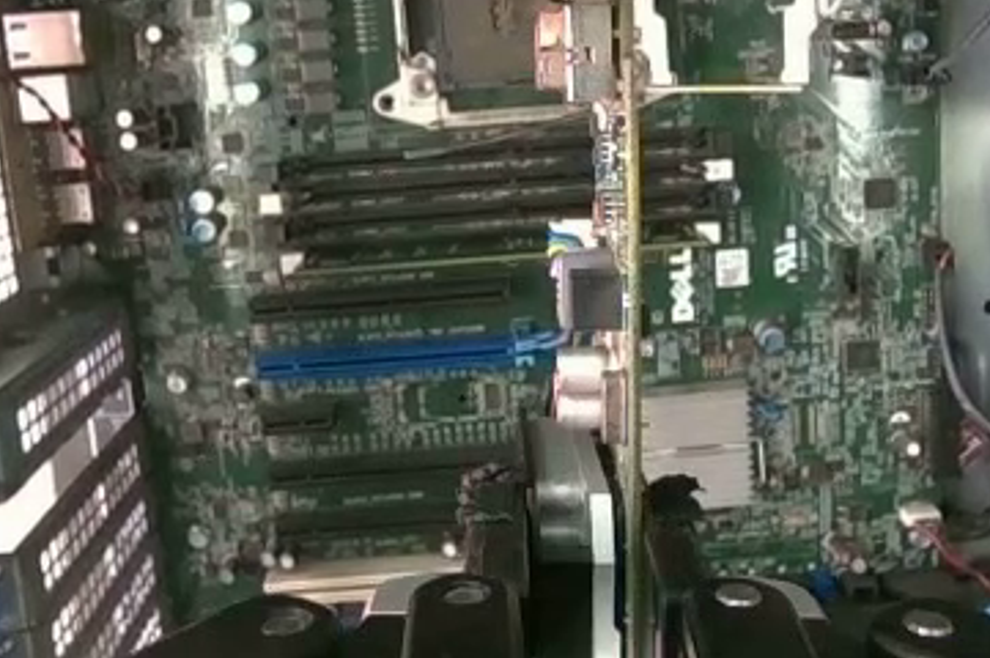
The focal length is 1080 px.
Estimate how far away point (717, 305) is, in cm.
38.2
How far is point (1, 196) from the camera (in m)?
0.328
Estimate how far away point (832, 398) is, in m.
0.389
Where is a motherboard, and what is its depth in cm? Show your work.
Pixel: (349, 182)
Edge pixels: (102, 182), (935, 142)
Span in the image = √((935 − 102)² + (182 − 142)²) = 834 px
Actual span ≈ 28.5 cm
Distance from the camera = focal length × actual span ÷ span in the image = 1080 × 28.5 ÷ 834 = 36.9 cm
